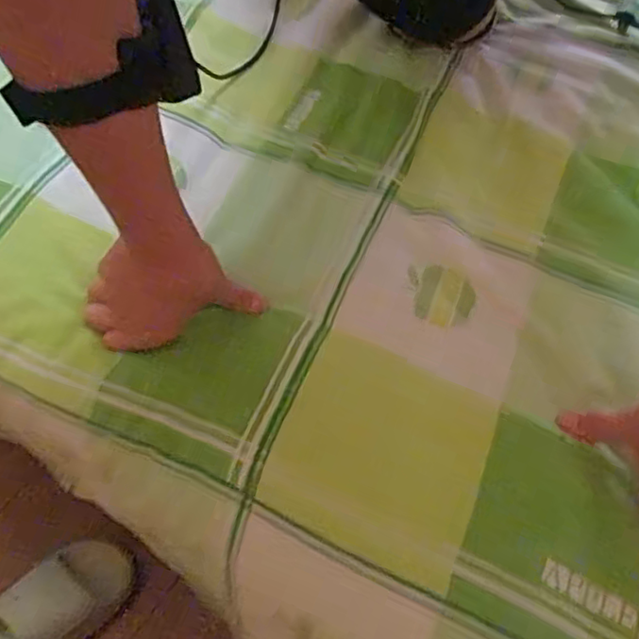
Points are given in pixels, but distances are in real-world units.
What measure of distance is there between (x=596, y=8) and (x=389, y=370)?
547mm

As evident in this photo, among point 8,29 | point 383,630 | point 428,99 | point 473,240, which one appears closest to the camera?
point 8,29

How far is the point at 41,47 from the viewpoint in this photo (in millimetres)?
329

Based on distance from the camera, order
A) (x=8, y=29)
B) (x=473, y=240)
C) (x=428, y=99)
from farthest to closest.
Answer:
(x=428, y=99)
(x=473, y=240)
(x=8, y=29)

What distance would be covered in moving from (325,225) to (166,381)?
20.4 cm

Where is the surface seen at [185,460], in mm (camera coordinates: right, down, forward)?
(-97, 103, 436)

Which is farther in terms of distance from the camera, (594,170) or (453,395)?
(594,170)

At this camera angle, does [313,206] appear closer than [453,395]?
No

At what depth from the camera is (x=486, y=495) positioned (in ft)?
1.343

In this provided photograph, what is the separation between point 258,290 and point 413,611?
0.285 m

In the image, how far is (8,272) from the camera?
1.706ft

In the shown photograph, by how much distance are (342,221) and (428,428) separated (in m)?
0.216

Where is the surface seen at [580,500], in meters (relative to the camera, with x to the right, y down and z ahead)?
(0.188, 0.131, 0.424)

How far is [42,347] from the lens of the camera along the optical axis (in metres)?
0.489

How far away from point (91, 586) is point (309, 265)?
524 mm

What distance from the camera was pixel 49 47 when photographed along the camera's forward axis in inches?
12.98

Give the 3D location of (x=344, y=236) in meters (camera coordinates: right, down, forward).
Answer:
(0.022, -0.074, 0.553)

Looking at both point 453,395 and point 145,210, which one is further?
point 453,395

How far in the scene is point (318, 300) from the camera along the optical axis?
51.3 centimetres

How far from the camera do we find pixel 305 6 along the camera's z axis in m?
0.726

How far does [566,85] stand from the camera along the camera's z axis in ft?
2.186

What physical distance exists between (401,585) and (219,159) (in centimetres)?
42.9

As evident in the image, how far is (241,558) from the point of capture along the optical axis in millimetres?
418
